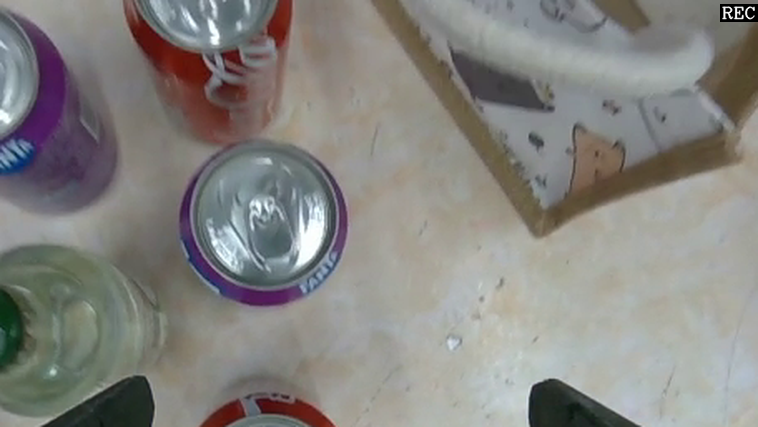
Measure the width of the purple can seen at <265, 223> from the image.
5.9 cm
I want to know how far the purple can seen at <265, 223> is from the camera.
23.8 cm
